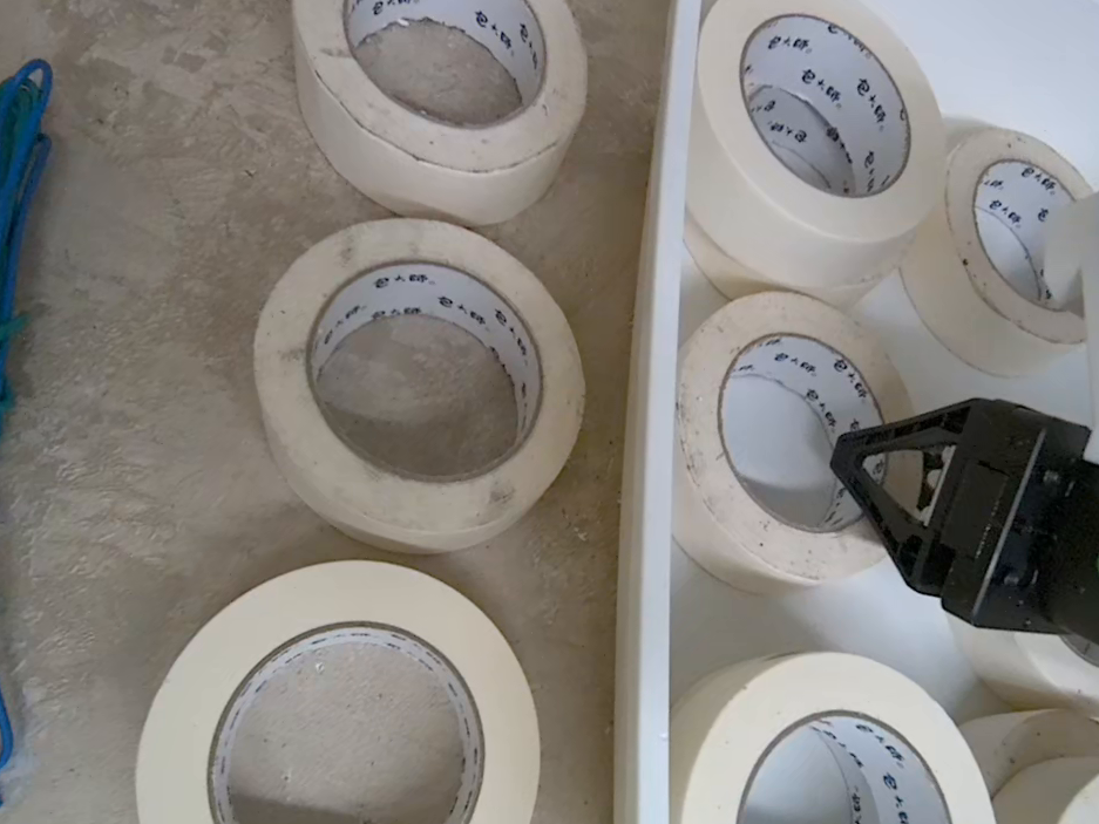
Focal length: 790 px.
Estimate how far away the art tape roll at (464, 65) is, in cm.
30.9
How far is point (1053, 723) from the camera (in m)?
0.331
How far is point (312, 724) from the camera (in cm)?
27.2
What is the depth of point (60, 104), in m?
0.294
